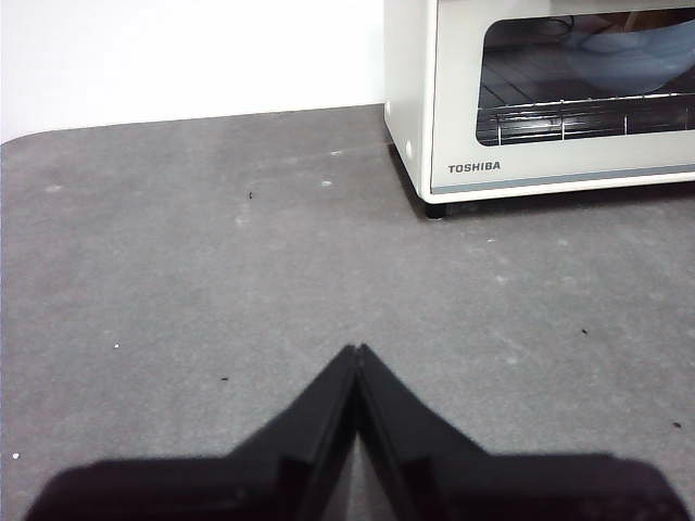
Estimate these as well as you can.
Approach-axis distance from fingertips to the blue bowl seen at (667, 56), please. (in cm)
~28.3 cm.
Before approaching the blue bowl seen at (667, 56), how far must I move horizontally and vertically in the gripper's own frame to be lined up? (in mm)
225 mm to the right, 85 mm up.
